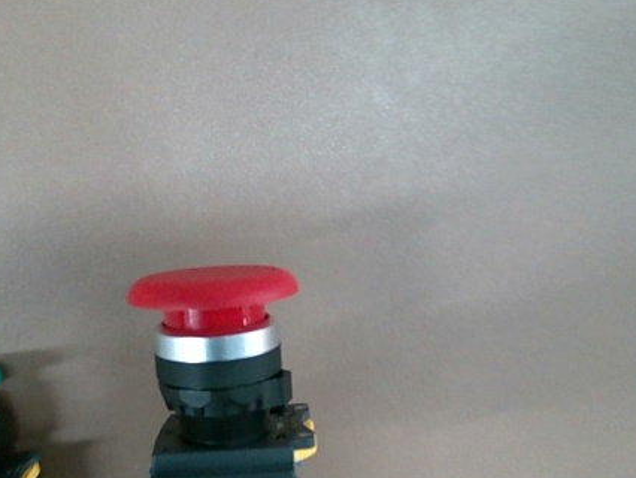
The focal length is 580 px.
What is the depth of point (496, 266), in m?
0.21
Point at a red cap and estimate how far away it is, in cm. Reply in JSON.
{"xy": [200, 300], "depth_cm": 12.3}
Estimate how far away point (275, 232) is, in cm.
20.3
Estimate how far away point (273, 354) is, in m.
0.13
